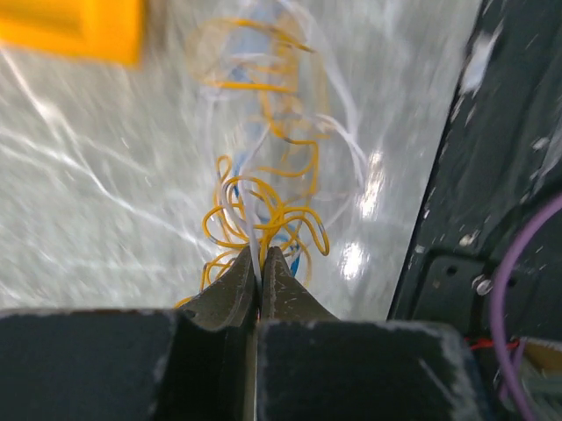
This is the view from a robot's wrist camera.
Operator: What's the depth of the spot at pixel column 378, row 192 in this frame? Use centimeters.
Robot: 23 cm from the camera.
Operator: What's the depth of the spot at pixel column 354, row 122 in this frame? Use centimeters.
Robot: 22 cm from the camera.
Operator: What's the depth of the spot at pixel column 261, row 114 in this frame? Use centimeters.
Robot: 22 cm from the camera.
